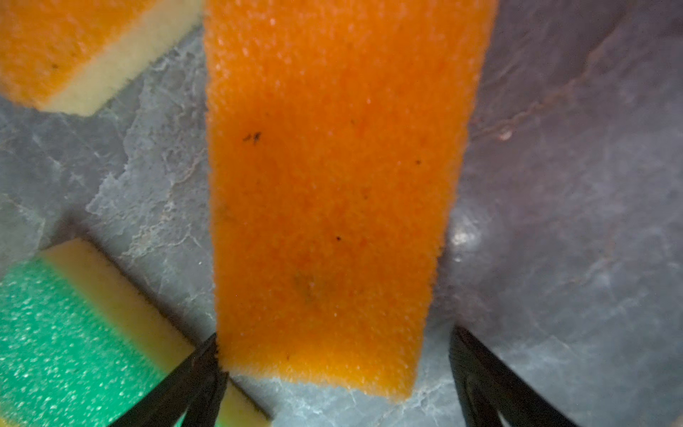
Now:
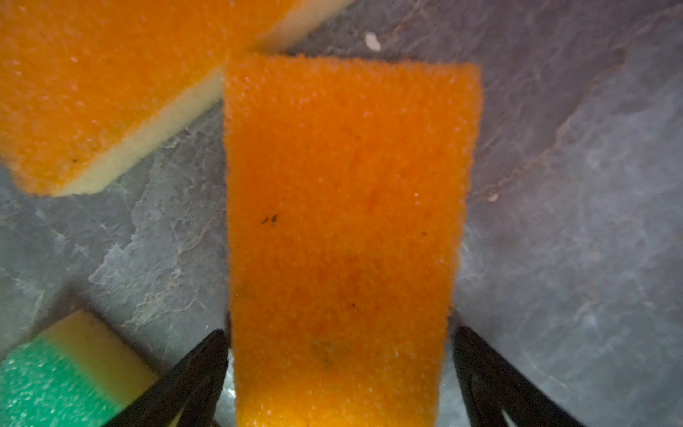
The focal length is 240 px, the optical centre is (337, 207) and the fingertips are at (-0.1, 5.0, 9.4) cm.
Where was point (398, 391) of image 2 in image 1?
[380, 331]
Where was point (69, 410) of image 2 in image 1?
[67, 327]
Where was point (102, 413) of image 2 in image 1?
[99, 332]
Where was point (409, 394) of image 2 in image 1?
[391, 335]
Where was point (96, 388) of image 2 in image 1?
[93, 310]
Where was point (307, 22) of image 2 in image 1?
out of view
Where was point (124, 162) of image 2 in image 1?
[111, 81]
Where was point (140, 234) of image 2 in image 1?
[133, 164]
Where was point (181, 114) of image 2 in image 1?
[166, 25]
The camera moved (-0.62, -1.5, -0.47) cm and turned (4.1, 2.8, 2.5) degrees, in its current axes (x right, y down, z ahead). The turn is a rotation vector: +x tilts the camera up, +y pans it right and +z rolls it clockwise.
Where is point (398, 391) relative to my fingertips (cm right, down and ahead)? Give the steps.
Match in image 1: (380, 331)
Lens distortion: small, but non-square pixels can throw off triangulation
Depth ≈ 8.7 cm
Right of the camera ≈ 2.2 cm
Down from the camera ≈ 6.2 cm
Offset = (right, down, depth) − fingertips = (2.2, 6.2, 8.7) − (-0.1, 5.0, 9.4) = (2.3, 1.2, -0.7) cm
Between the fingers? maybe
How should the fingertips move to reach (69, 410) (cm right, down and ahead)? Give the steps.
Match in image 1: (67, 327)
Lens distortion: small, but non-square pixels can throw off triangulation
Depth ≈ 8.2 cm
Right of the camera ≈ -9.2 cm
Down from the camera ≈ 6.5 cm
Offset = (right, down, depth) − fingertips = (-9.2, 6.5, 8.2) − (-0.1, 5.0, 9.4) = (-9.1, 1.5, -1.2) cm
Between the fingers? no
